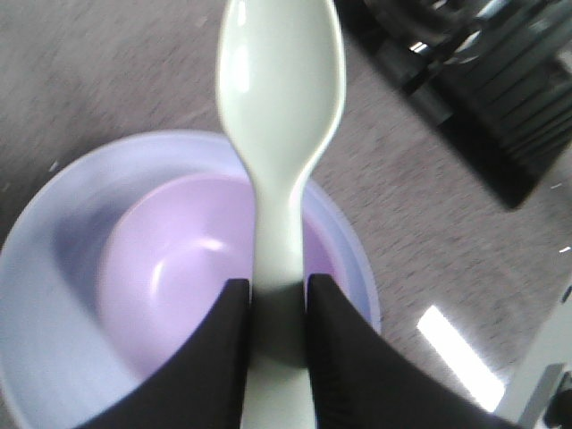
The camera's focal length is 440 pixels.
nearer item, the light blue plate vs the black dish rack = The light blue plate.
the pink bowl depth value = 27 centimeters.
